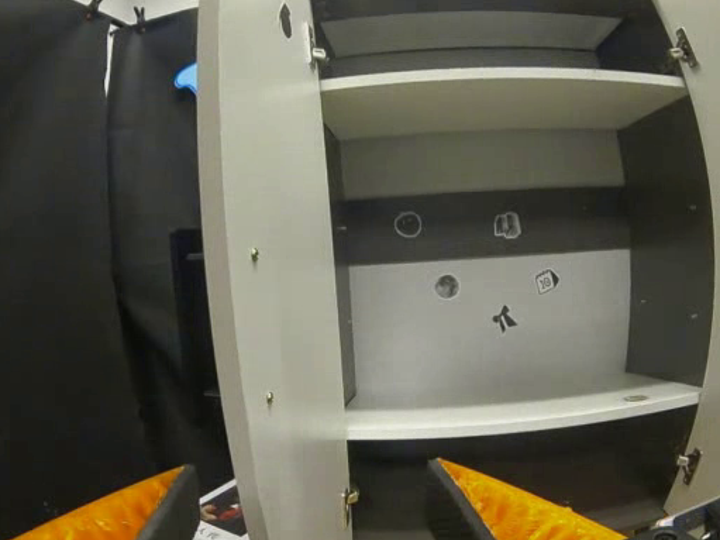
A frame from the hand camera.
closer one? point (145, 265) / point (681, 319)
The nearer one is point (681, 319).
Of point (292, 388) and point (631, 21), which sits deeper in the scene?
Point (631, 21) is further.
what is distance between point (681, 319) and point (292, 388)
About 0.538 m, straight-line.
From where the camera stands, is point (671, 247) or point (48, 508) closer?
It looks like point (671, 247) is nearer.
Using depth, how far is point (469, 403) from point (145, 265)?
Just about 0.799 m.
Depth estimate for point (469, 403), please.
It's 0.589 m away.
